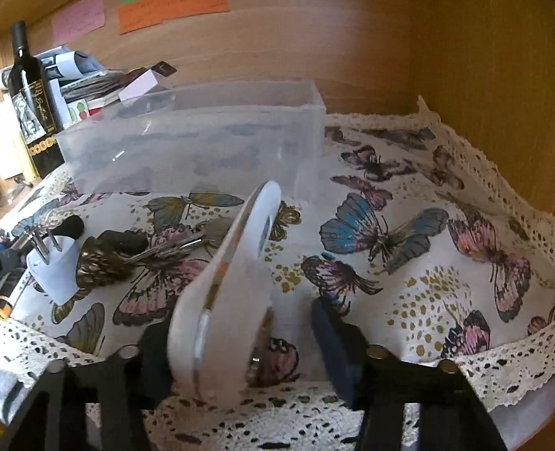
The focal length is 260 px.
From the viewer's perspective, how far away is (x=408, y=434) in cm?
6.9

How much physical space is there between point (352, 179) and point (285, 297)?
0.455 feet

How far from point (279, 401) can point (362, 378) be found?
3.3 cm

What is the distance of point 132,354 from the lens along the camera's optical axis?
6.4 centimetres

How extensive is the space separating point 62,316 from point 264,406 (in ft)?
0.419

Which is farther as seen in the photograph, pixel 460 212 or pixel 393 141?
pixel 393 141

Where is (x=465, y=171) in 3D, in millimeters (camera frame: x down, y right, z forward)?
(-69, 232, 250)

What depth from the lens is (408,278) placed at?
0.116m

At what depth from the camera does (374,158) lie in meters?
0.264

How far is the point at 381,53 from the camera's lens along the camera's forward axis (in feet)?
1.144

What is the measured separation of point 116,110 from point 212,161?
0.685 feet

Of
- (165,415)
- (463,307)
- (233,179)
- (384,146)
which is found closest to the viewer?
(165,415)

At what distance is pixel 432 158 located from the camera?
0.284 m

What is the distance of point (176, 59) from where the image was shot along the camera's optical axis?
360mm

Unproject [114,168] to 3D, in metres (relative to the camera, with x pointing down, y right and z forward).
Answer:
(-0.054, -0.145, 0.196)

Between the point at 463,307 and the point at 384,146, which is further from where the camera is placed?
the point at 384,146

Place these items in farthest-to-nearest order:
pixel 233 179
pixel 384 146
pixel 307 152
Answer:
pixel 384 146, pixel 233 179, pixel 307 152

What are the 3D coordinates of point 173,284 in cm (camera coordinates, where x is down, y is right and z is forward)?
(3.3, -5.8, 13.3)

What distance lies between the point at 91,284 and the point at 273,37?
1.397 ft

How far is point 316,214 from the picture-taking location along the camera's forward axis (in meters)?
0.184

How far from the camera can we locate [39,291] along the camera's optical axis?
0.387 ft

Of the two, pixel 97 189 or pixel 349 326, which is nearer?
pixel 349 326

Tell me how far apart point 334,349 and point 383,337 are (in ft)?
0.090
